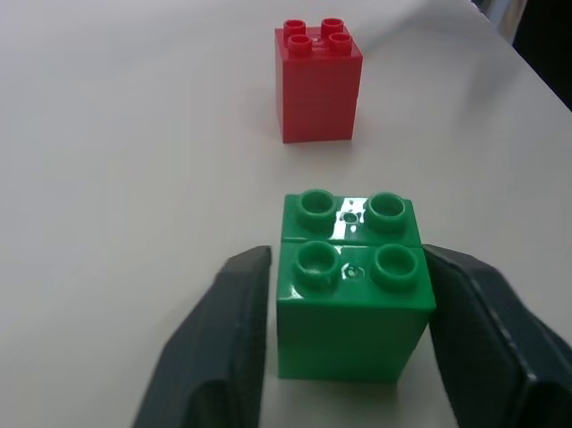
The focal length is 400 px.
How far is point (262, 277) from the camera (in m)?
0.081
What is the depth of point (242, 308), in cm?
6.7
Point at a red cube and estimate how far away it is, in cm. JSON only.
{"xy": [319, 59], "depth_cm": 15.2}
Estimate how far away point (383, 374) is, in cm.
9.5
